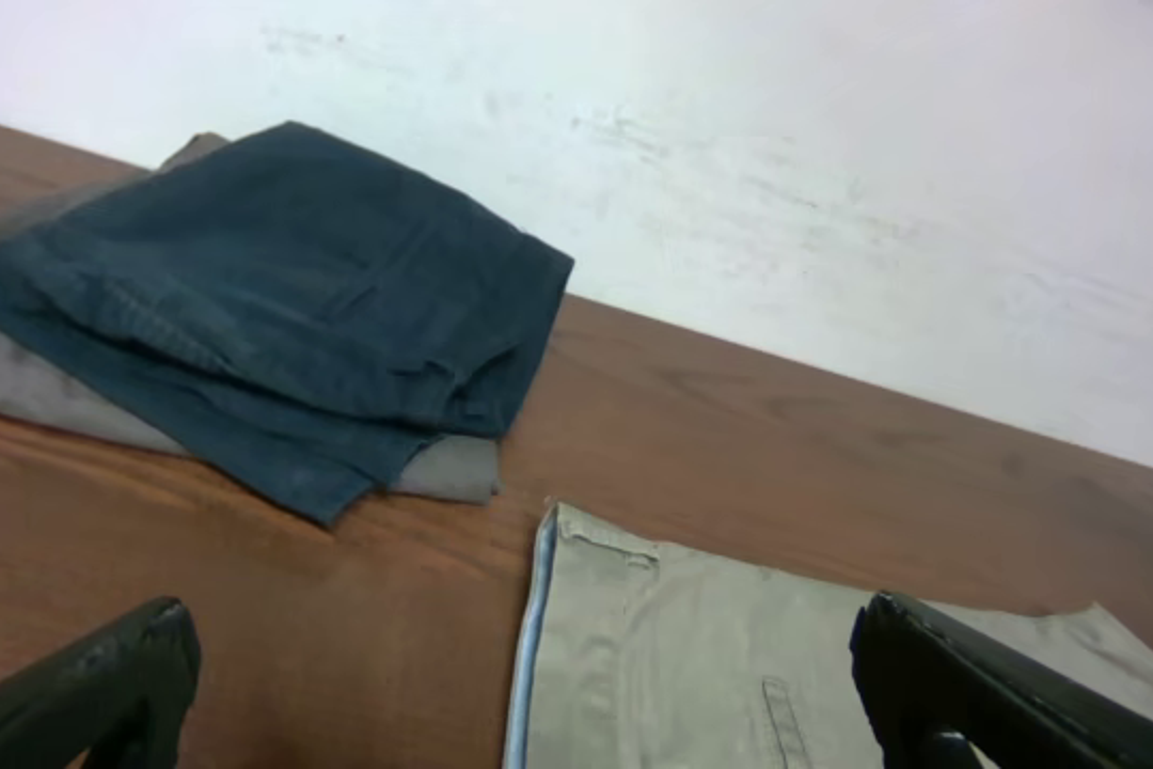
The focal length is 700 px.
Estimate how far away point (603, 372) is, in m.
0.519
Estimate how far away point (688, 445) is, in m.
0.473
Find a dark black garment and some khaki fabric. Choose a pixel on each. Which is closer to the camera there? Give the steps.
Dark black garment: pixel (289, 297), depth ≈ 39.4 cm
Khaki fabric: pixel (690, 665), depth ≈ 31.4 cm
Comparison: 31.4 < 39.4
Closer to the camera: khaki fabric
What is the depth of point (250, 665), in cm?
25.2
